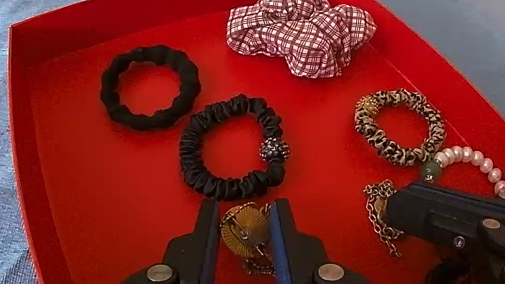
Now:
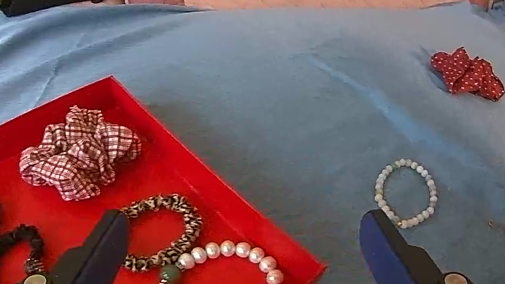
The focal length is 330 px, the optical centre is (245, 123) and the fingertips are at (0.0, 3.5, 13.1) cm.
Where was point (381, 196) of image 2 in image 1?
out of view
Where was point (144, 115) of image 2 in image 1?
[375, 6]
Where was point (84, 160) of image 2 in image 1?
[333, 34]
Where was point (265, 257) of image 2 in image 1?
[494, 169]
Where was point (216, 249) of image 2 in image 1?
[460, 153]
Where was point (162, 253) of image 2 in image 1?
[424, 147]
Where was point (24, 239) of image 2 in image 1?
[246, 114]
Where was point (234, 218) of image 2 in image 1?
[468, 127]
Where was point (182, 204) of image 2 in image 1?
[427, 104]
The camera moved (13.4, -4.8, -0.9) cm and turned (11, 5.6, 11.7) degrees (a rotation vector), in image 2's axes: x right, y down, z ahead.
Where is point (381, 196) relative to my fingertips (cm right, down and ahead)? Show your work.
Match in image 1: out of view, so can't triangulate
Depth ≈ 22.0 cm
Right of the camera ≈ 9.8 cm
Down from the camera ≈ 5.3 cm
From the fingertips = (right, down, depth) - fingertips = (9.8, 5.3, 22.0) - (0.0, 3.5, 13.1) = (9.8, 1.8, 8.9) cm
Would the fingertips close on that exact spot? no
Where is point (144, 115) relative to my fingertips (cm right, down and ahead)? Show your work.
Match in image 1: (375, 6)
Lens distortion: too large to triangulate
Depth ≈ 24.2 cm
Right of the camera ≈ -7.7 cm
Down from the camera ≈ -0.6 cm
From the fingertips = (right, down, depth) - fingertips = (-7.7, -0.6, 24.2) - (0.0, 3.5, 13.1) = (-7.7, -4.1, 11.1) cm
Would the fingertips close on that exact spot? no
